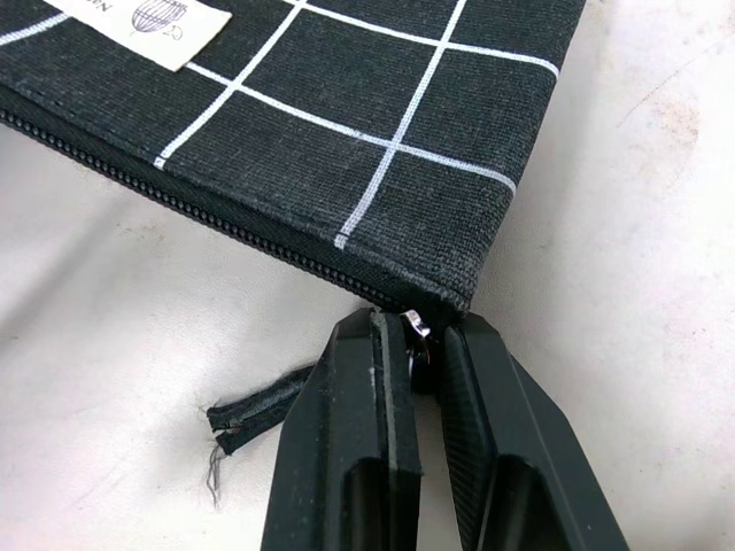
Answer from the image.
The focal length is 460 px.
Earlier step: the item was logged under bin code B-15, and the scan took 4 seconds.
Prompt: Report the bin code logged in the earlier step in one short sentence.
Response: The bin code logged was B-15.

Prompt: Report the depth value at the surface at column 538, row 464.
Response: Roughly 6.0 cm from the viewpoint.

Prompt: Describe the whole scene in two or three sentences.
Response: A dark fabric pouch with a white grid pattern and a black zipper lies on a pale, slightly marked surface. Two black gripper fingers are at its lower corner, near the end of the zipper. A short dark strip with a frayed end sticks out to the left of the fingers, and part of a white label shows at the top left.

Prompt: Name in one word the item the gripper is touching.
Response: Pouch

Prompt: What depth would a depth sensor at the camera report for the frayed dark tag seen at column 247, row 416?
Response: 10.0 cm.

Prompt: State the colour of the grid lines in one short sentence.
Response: The grid lines are white.

